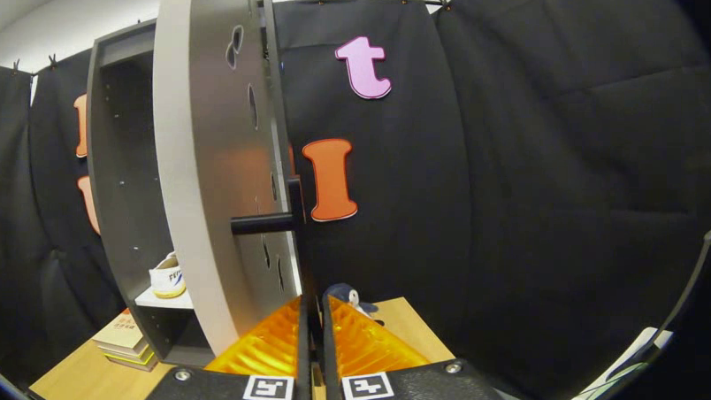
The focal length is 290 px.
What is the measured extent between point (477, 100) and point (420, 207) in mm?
541

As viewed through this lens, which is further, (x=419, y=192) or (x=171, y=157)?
(x=419, y=192)

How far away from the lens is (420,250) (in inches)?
43.27

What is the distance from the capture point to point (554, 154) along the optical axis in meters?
0.78

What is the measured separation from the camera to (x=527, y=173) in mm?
894

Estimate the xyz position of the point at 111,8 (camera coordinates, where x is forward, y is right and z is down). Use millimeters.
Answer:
(836, -1354, -1274)

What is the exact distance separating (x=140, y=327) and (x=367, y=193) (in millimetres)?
852

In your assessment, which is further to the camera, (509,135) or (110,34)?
(509,135)

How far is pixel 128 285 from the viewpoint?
436 mm

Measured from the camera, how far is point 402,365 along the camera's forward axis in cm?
8.2

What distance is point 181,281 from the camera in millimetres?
499

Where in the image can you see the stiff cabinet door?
(202, 141)

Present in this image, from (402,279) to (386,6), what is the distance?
4.263 ft

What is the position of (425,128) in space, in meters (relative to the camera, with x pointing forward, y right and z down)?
(1.056, 0.276, -0.303)

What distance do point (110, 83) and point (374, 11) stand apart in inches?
41.27

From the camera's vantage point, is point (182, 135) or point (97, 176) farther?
point (97, 176)

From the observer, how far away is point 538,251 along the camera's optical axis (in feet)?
2.85

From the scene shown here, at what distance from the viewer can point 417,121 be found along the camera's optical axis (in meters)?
1.05
